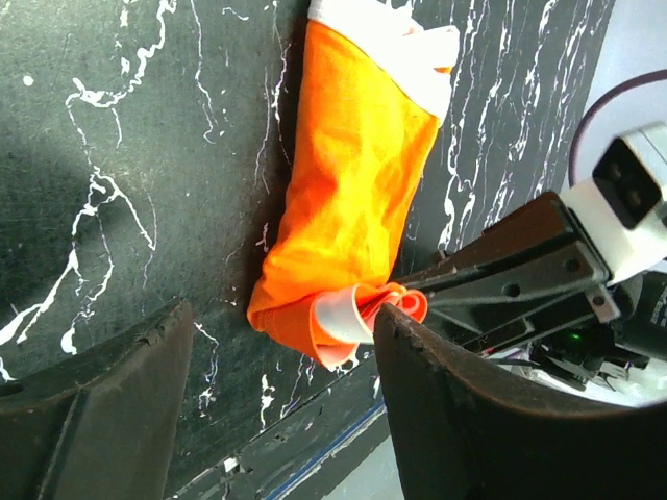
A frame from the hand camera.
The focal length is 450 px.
Input: Say which is more distant from the camera: the spot at pixel 292,95 or the spot at pixel 55,205.
Output: spot at pixel 292,95
Input: Report the depth value at the spot at pixel 403,438. I need it in m. Roughly is fine.
Output: 0.11
Input: How far does the camera sit from the spot at pixel 661,329, in m? Roughly is fine.
Output: 0.30
Input: depth from camera for the spot at pixel 212,188
I need it in m. Roughly is fine.
Output: 0.19
Input: depth from camera for the spot at pixel 196,215
I need it in m. Roughly is fine.
Output: 0.19
Input: I'd like the distance from the camera to the spot at pixel 537,169. I need it in m. Roughly is fine.
Output: 0.57
